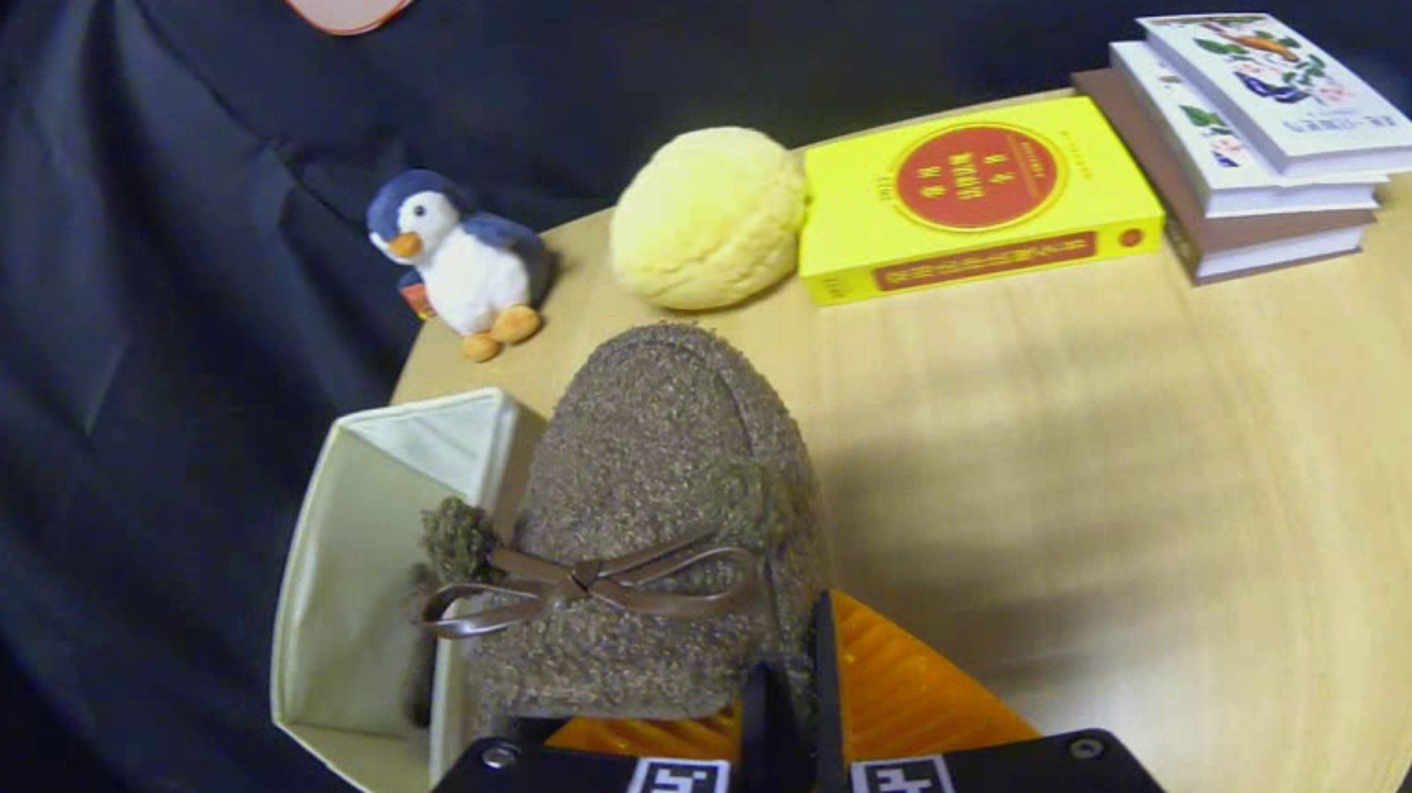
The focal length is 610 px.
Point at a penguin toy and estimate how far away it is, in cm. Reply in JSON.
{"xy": [462, 260], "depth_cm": 53.2}
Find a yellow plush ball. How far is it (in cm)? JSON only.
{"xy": [706, 215], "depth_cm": 42.5}
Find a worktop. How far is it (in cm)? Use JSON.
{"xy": [1223, 460], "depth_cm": 28.3}
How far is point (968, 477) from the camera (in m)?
0.344
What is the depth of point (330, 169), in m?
0.754
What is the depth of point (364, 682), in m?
0.274
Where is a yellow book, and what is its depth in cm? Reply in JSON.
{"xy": [975, 195], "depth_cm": 43.0}
